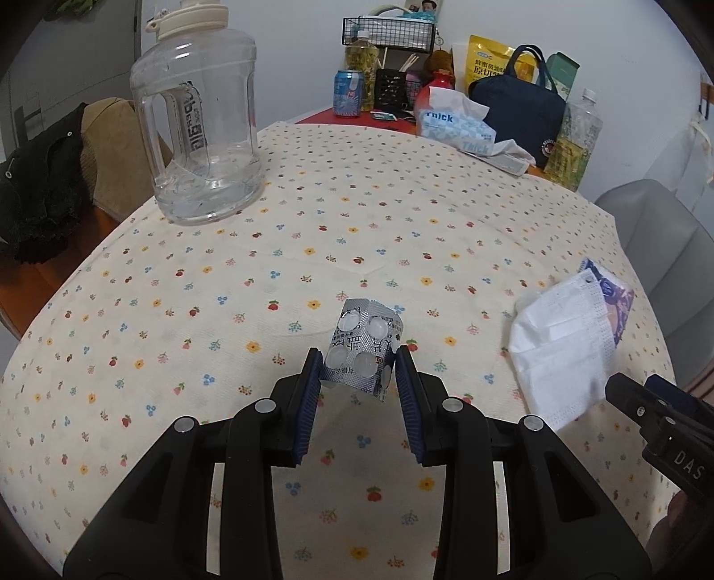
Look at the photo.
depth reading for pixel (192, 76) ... 133 millimeters
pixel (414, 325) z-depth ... 168 millimeters
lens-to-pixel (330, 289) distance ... 183 millimeters
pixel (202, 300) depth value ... 167 millimeters
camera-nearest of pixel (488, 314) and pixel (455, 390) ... pixel (455, 390)
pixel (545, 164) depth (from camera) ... 459 millimeters
